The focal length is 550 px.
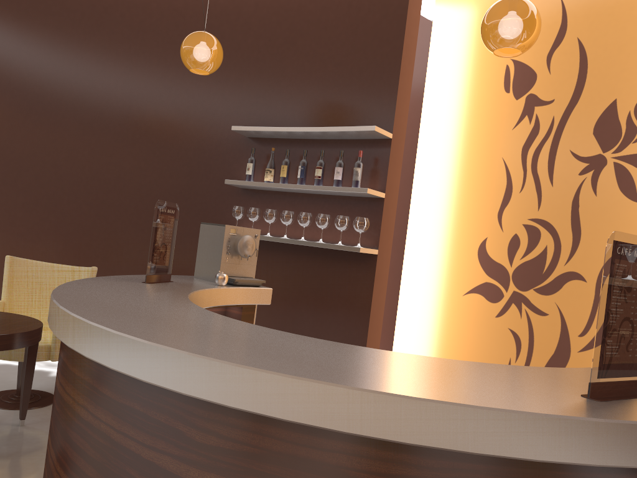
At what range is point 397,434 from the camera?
1.14 m

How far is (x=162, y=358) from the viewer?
1.33 metres

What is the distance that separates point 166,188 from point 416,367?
4.00m

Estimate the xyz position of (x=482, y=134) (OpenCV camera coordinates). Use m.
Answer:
(1.32, -0.84, 4.44)

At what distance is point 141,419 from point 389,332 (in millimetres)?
4310

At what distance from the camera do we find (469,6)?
4.65 meters

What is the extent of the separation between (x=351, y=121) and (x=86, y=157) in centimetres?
260

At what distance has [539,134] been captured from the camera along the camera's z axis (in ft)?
13.4

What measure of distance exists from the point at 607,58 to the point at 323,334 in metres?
2.82

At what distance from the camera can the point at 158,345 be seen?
4.41 feet

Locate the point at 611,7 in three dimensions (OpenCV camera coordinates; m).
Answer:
(2.02, -1.59, 3.80)

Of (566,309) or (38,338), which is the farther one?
(566,309)

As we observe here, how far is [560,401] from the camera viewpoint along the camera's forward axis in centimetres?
127

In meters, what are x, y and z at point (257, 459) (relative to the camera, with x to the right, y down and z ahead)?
(-0.14, 0.51, 1.26)

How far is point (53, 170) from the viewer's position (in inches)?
206

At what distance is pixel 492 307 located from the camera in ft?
13.8

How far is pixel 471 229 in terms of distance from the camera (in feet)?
14.5

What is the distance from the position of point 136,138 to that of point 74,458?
3941 mm

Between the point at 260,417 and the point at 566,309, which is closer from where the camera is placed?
the point at 260,417

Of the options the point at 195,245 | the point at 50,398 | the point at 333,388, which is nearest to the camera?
the point at 333,388

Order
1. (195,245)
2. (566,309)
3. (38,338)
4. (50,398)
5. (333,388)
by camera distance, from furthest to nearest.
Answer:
1. (195,245)
2. (50,398)
3. (566,309)
4. (38,338)
5. (333,388)

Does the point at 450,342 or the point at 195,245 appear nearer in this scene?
the point at 450,342

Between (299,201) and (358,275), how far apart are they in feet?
2.67
